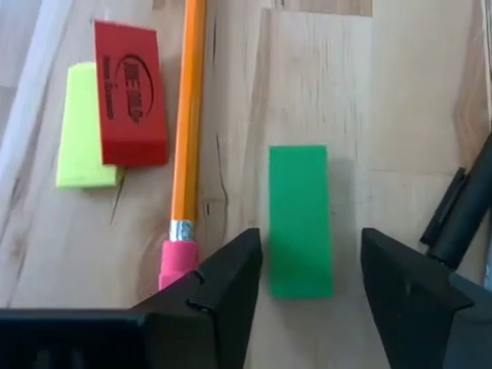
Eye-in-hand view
aim check on the pencil at (x=187, y=123), tolerance 40 millimeters no
In the wrist view, how should the gripper be shifted to sit in line with the yellow eraser at (x=83, y=128)? Reply in plain English. Needs 79 millimeters left and 36 millimeters up to point at the yellow eraser at (x=83, y=128).
how much distance between gripper fingers and the red eraser at (x=129, y=92)
Reply in plain English. About 78 millimeters from the red eraser at (x=129, y=92).
Aligning with the green eraser at (x=298, y=219). Lateral correction? Vertical correction? Reply in plain English. Adjust 6 millimeters left and 13 millimeters up.
How far does the hand need to go straight ahead to be even with the yellow eraser at (x=83, y=128)? Reply in plain English. That'd be 15 millimeters.
Please tell me the depth of the pencil at (x=187, y=123) as seen from the camera. Reply in plain English. Looks like 108 millimeters.
